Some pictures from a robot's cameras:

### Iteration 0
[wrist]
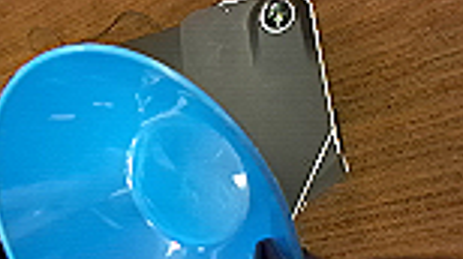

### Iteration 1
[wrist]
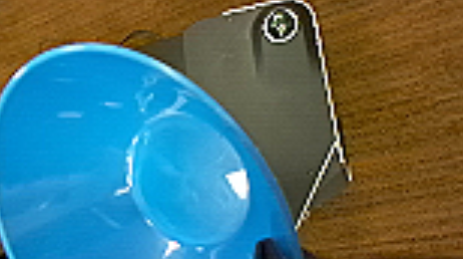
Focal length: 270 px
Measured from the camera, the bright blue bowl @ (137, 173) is 7.3 inches away.
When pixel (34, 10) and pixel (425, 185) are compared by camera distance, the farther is pixel (34, 10).
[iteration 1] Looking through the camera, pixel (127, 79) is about 5.4 inches away.
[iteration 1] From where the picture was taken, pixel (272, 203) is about 4.5 inches away.
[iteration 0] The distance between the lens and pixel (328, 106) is 15.4 inches.
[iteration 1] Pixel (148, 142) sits 7.0 inches from the camera.
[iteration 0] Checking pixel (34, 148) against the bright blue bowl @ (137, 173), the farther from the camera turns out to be the bright blue bowl @ (137, 173).
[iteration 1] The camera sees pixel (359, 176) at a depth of 24.6 inches.
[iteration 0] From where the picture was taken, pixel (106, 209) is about 6.9 inches away.
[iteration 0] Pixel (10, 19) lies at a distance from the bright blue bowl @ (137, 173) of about 45.3 inches.
